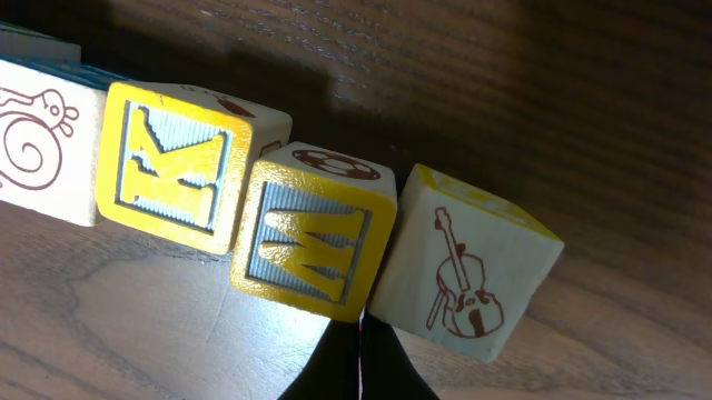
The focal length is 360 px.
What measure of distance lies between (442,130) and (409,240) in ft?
0.120

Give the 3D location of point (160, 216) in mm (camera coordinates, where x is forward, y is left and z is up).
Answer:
(74, 40, -4)

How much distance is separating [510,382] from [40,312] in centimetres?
15.7

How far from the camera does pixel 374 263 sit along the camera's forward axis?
0.071 m

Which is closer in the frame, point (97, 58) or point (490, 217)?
point (490, 217)

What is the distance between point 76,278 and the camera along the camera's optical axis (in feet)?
0.386

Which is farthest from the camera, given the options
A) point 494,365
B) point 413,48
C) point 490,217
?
point 494,365

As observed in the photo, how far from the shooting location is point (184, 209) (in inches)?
2.88

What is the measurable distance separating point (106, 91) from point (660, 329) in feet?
0.499

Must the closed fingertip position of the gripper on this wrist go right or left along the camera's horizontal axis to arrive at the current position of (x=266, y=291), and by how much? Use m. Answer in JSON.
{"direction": "left", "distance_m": 0.018}

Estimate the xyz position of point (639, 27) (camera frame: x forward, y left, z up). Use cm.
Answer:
(8.3, -6.7, 4.0)

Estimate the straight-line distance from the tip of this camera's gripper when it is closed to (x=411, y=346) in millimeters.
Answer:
27

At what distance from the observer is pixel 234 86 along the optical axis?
96mm

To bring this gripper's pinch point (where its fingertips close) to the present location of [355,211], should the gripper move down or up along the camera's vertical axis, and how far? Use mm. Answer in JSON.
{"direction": "up", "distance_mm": 32}

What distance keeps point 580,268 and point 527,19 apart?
6.7 centimetres

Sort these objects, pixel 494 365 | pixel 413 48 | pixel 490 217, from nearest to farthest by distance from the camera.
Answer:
1. pixel 490 217
2. pixel 413 48
3. pixel 494 365

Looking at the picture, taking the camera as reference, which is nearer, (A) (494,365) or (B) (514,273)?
(B) (514,273)

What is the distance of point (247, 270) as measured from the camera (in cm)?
7.4

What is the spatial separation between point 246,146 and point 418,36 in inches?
2.02

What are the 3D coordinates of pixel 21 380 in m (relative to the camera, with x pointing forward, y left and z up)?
(0.131, 0.121, -0.067)

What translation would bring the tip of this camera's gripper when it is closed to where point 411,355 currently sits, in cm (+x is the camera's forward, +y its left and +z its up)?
(1.7, -1.8, -1.4)

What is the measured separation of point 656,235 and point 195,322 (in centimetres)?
13.8

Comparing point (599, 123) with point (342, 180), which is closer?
point (342, 180)

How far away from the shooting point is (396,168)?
0.097 m

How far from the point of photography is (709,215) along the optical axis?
0.093 metres

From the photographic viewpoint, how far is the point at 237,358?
0.119 metres

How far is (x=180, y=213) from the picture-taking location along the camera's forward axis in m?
0.073
